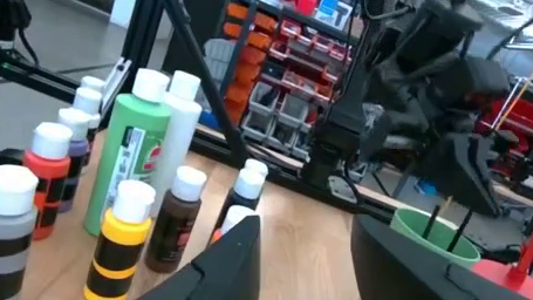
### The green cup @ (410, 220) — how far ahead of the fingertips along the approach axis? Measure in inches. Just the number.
9.8

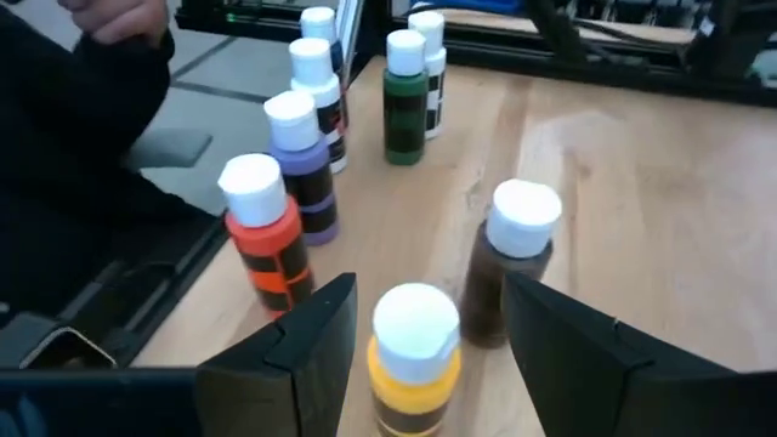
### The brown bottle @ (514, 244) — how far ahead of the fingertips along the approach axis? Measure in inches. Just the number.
1.9

